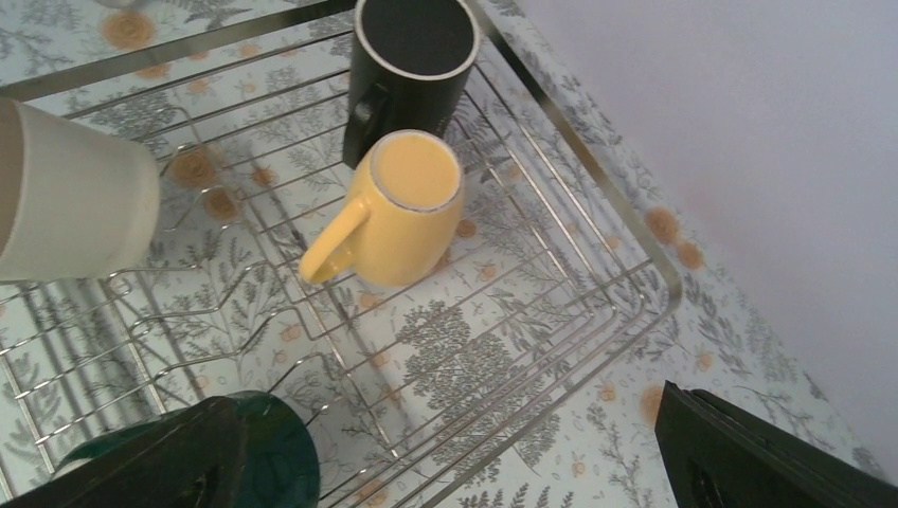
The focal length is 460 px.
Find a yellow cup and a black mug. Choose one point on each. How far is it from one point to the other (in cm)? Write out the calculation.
Yellow cup: pixel (384, 238), depth ~ 27.7 cm
Black mug: pixel (416, 39), depth ~ 28.9 cm
Gap across the image ~ 12.9 cm
Depth gap = 28.9 - 27.7 = 1.2 cm
Straight-line distance = sqrt(gap across the image**2 + depth gap**2) = sqrt(12.9**2 + 1.2**2) = 13.0 cm
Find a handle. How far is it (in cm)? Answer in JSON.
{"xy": [325, 259], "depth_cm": 28.5}
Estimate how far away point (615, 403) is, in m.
0.384
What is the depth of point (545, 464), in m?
0.354
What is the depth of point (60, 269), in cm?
24.0
